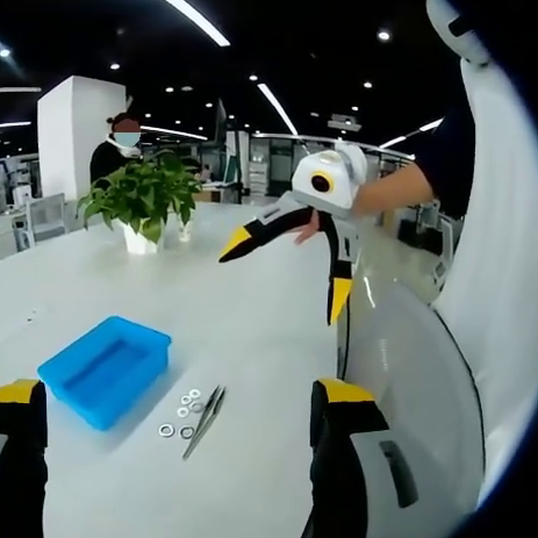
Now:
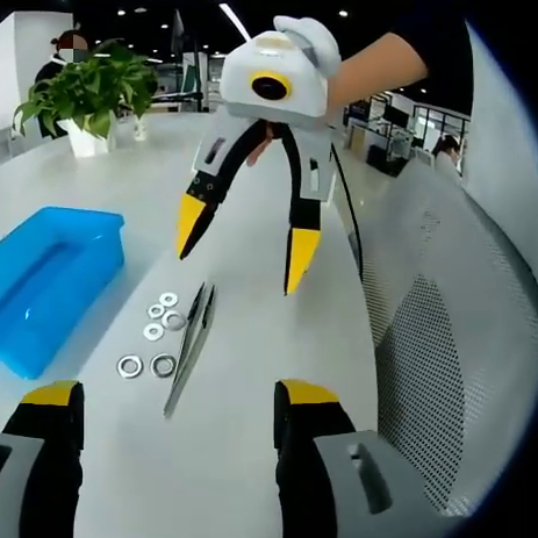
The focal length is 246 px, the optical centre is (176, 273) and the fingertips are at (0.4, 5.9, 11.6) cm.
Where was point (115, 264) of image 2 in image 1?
[162, 366]
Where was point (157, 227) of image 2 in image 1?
[195, 332]
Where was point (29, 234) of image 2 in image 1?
[101, 334]
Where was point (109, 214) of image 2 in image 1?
[161, 334]
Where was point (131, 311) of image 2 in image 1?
[170, 398]
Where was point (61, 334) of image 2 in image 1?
[124, 405]
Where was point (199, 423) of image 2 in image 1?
[209, 470]
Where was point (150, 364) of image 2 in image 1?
[178, 430]
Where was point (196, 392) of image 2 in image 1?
[208, 450]
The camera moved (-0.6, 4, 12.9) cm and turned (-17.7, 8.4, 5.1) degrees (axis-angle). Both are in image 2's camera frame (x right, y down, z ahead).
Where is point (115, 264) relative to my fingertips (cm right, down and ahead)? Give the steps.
Same point in image 1: (162, 366)
Lens distortion: too large to triangulate
Depth by eye: about 23.6 cm
Right of the camera: about -6.0 cm
Down from the camera: about -0.9 cm
From the fingertips = (right, down, depth) - fingertips = (-6.0, -0.9, 23.6) - (0.4, 5.9, 11.6) = (-6.4, -6.8, 12.0) cm
Between the fingers? no
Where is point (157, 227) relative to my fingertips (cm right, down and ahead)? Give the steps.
Same point in image 1: (195, 332)
Lens distortion: too large to triangulate
Depth by eye: about 30.4 cm
Right of the camera: about -2.4 cm
Down from the camera: about -5.9 cm
From the fingertips = (right, down, depth) - fingertips = (-2.4, -5.9, 30.4) - (0.4, 5.9, 11.6) = (-2.8, -11.8, 18.8) cm
Between the fingers? no
